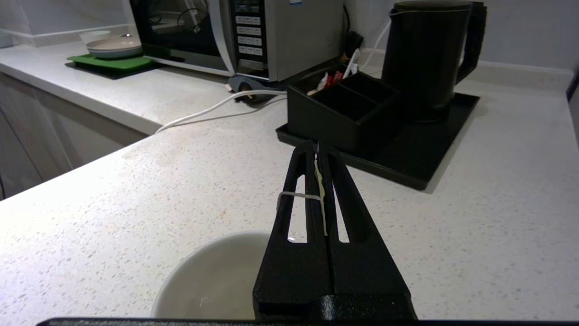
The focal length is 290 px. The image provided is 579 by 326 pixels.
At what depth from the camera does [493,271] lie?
0.883 feet

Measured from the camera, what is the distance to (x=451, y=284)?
0.845ft

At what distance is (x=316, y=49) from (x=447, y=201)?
0.54 meters

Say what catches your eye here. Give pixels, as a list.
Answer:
- string (294, 194)
- white cable (217, 106)

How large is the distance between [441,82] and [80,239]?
1.802 ft

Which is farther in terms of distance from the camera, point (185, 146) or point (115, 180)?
point (185, 146)

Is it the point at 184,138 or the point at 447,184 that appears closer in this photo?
the point at 447,184

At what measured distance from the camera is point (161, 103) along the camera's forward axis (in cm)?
63.9

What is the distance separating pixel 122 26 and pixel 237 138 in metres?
1.36

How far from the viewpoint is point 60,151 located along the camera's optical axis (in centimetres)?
117.2

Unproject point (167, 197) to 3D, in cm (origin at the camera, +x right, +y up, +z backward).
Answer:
(-15.3, -3.6, -36.4)

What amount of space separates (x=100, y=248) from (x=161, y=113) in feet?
1.18

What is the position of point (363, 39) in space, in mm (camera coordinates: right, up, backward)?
(207, 366, -832)

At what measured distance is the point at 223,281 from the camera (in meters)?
0.18

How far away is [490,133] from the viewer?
489 mm

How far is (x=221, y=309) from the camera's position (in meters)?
0.17

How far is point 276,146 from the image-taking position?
46.3 cm

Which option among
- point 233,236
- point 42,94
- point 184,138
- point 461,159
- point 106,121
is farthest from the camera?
point 42,94
